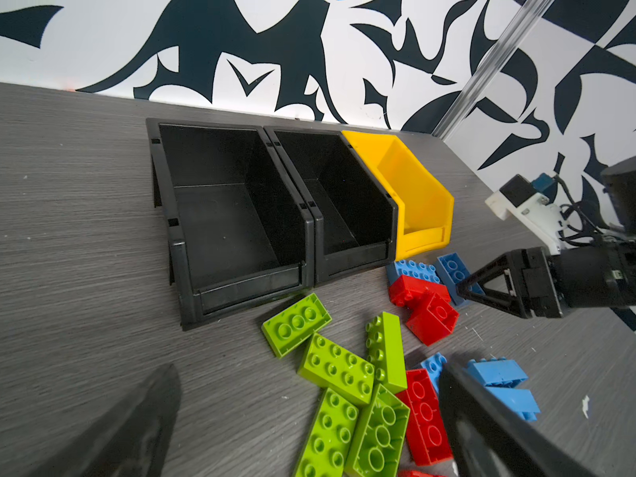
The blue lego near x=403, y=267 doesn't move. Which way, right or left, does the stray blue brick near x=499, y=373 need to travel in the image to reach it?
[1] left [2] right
[1] left
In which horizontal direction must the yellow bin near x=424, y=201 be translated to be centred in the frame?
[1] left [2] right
[1] left
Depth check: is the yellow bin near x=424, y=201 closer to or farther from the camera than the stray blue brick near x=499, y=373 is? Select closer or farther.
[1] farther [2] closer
[1] farther
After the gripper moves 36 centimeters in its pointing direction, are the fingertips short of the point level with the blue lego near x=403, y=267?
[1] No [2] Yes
[1] No
